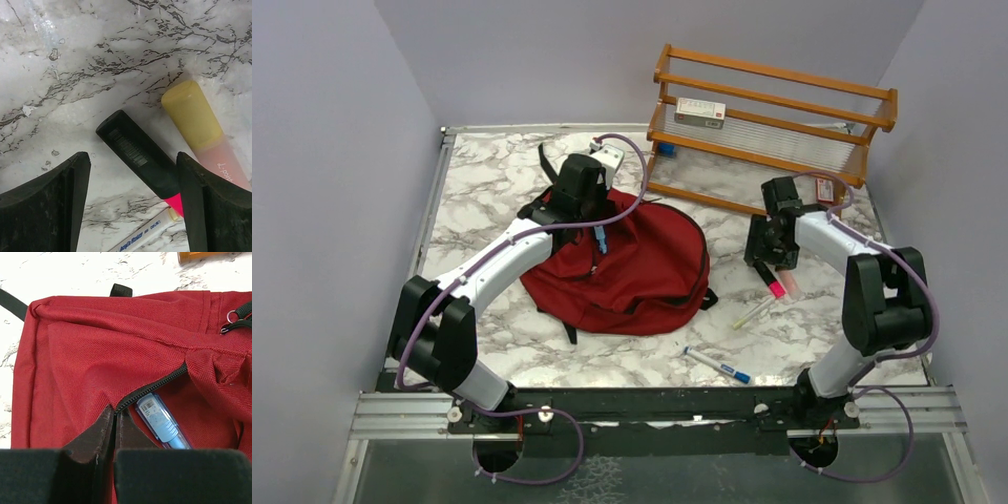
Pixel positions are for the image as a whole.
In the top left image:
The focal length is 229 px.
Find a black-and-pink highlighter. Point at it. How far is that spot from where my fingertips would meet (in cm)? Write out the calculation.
Where the fingertips would meet: pixel (132, 156), depth ≈ 14.9 cm
Black-and-pink highlighter: pixel (139, 155), depth ≈ 15.2 cm
Forward = object depth - fingertip depth = 15.2 - 14.9 = 0.3 cm
Right of the fingertips ≈ 0.5 cm
Down from the fingertips ≈ 0.0 cm
Total distance = sqrt(forward^2 + right^2 + down^2) = sqrt(0.3^2 + 0.5^2 + 0.0^2) = 0.6 cm
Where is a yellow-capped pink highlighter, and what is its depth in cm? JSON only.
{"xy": [202, 130], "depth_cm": 13.8}
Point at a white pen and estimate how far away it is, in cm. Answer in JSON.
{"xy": [144, 233], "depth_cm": 20.3}
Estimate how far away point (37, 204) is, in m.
0.074
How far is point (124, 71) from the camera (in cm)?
13.9
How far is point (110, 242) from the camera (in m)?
0.221
